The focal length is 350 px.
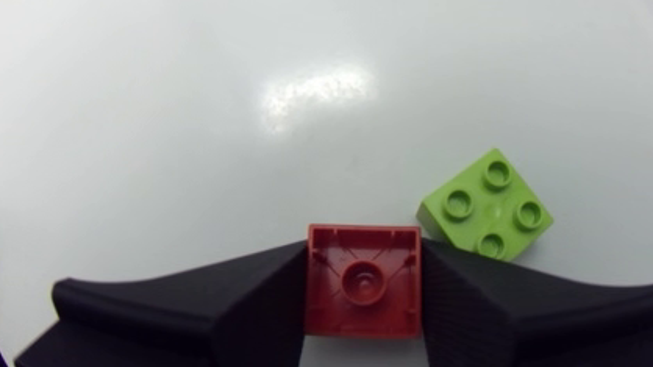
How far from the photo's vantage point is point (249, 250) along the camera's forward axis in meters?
0.124

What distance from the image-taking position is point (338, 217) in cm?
12.4

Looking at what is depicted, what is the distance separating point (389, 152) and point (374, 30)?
61mm

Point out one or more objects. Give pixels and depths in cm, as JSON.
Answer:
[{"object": "lime-green square Duplo brick", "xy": [486, 205], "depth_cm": 9.9}, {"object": "red square Duplo brick", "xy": [366, 281], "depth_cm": 9.3}]

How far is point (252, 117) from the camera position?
0.142m

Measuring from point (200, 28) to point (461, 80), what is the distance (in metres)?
0.132

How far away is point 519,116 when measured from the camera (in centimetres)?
12.6

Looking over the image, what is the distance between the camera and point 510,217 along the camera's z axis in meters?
0.097

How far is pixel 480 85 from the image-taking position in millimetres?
133

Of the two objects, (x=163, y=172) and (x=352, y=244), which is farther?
(x=163, y=172)

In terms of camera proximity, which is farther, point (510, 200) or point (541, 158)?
point (541, 158)

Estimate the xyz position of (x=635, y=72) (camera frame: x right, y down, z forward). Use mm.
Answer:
(157, -54, 124)

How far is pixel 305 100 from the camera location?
0.141 m

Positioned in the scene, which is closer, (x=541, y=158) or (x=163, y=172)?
(x=541, y=158)

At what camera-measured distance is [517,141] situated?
0.123 m

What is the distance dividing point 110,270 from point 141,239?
0.073 feet

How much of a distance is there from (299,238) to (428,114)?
6.8 cm

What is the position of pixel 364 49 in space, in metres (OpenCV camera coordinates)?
(0.016, -0.058, 0.146)
